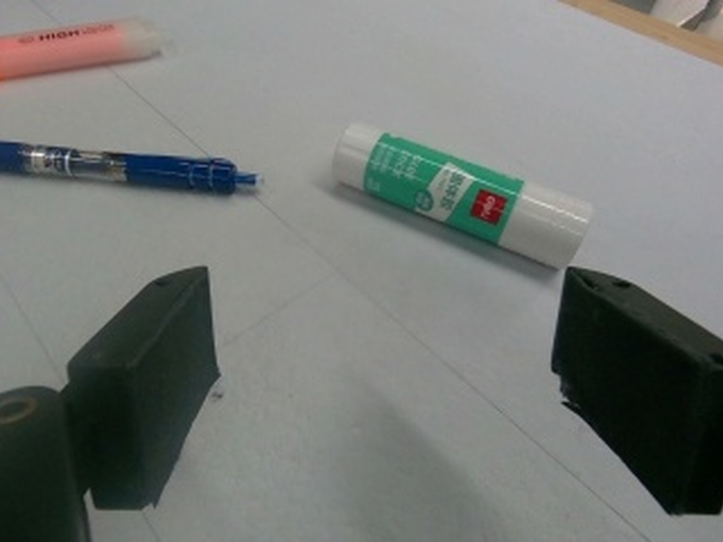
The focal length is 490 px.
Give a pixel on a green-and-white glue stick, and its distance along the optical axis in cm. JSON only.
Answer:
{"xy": [462, 195], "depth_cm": 18.1}

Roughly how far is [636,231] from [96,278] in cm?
21.2

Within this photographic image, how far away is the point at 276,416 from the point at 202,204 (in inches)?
3.77

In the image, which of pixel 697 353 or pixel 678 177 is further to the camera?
pixel 678 177

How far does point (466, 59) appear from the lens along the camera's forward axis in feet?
0.960

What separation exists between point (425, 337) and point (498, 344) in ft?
0.080

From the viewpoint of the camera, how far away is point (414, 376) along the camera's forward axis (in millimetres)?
155

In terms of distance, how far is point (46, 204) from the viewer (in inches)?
7.36

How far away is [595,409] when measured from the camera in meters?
0.090

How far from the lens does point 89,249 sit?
17.4cm

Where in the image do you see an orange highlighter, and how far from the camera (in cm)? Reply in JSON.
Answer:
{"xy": [21, 53], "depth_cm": 23.4}

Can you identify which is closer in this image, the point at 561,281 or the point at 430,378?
the point at 430,378

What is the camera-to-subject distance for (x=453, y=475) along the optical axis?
0.136 metres

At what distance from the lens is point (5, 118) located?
21.9 centimetres

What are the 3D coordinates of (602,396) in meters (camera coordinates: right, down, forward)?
(0.042, 0.022, 0.088)

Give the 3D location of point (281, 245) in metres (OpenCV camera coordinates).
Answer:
(-0.030, -0.010, 0.185)

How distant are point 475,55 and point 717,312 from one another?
0.195 metres

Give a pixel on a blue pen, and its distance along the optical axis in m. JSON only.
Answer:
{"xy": [77, 163], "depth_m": 0.191}

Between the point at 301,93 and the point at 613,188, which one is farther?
the point at 301,93

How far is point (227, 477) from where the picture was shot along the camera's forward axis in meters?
0.129
